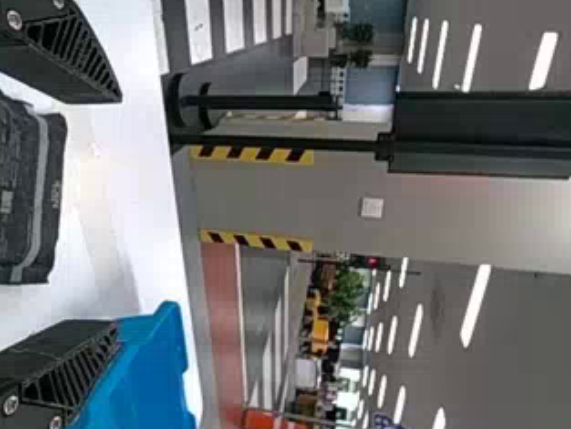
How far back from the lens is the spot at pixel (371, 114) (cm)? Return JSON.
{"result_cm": 1115.9}

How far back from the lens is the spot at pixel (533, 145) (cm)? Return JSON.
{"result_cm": 149.5}

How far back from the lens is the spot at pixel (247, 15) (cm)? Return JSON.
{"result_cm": 351.7}

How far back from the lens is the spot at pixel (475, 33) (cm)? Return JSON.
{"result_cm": 560.6}

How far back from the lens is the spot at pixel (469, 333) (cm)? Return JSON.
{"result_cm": 488.8}

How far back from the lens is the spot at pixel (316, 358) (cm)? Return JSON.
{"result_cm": 874.7}

